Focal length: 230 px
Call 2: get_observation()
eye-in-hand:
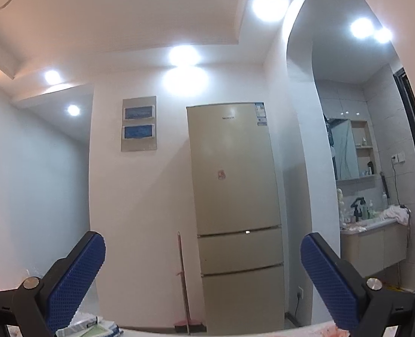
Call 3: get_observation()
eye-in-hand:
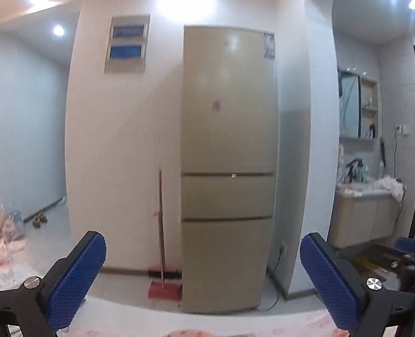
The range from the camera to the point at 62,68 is 310 centimetres.
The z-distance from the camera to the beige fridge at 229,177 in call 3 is 121 centimetres.
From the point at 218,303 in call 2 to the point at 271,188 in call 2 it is 79 centimetres.
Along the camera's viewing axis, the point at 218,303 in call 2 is 125 centimetres out.
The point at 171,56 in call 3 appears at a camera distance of 158 centimetres.
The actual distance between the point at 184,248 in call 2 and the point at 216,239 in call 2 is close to 36 centimetres.
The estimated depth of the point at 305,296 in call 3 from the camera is 146 centimetres.
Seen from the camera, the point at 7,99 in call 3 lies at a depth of 190 centimetres.
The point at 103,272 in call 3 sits 169 centimetres from the camera.
